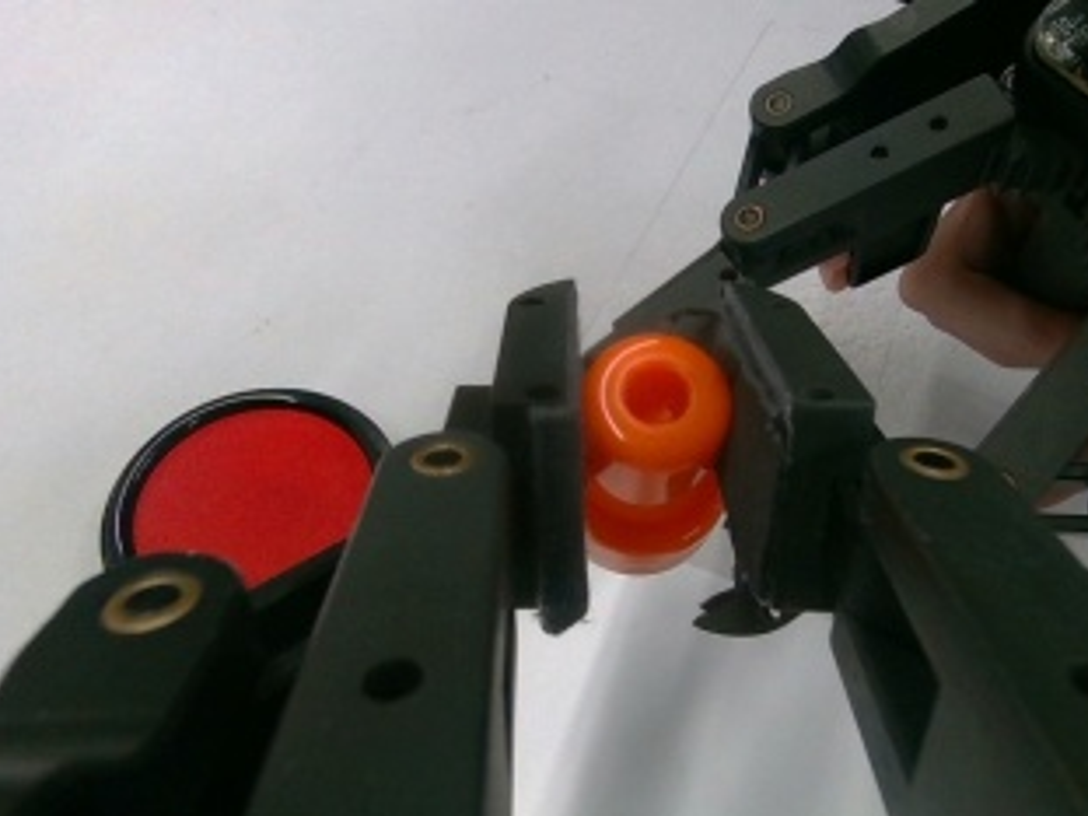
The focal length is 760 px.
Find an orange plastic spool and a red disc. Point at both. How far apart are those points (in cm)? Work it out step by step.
Orange plastic spool: at (659, 400), depth ≈ 10.7 cm
Red disc: at (253, 495), depth ≈ 18.3 cm
Gap in the image plane ≈ 9.4 cm
Depth gap = 18.3 − 10.7 = 7.6 cm
Distance = √(gap in the image plane² + depth gap²) = √(9.4² + 7.6²) = 12.1 cm
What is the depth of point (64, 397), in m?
0.206
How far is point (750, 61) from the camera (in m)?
0.343
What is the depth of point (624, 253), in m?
0.263
